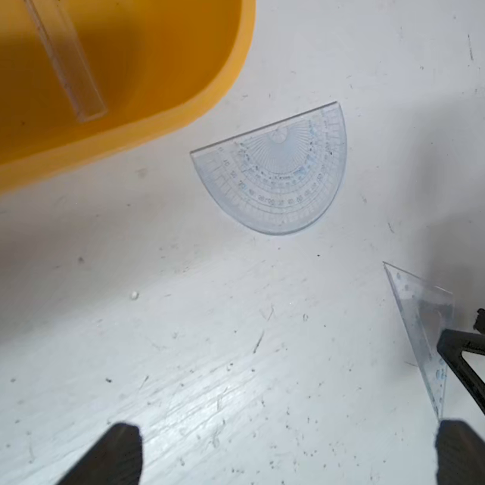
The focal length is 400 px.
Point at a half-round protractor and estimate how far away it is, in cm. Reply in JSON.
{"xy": [271, 174], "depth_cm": 21.5}
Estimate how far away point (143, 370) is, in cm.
16.7
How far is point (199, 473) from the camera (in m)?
0.179
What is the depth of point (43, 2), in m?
0.153
